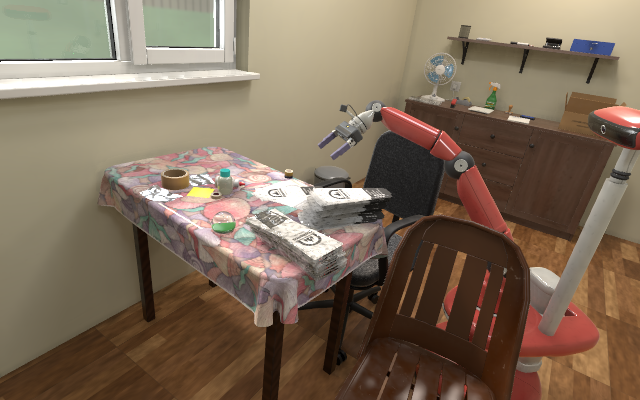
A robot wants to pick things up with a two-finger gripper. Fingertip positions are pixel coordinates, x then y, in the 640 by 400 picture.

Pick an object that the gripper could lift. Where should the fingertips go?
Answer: [[209, 222], [237, 223]]

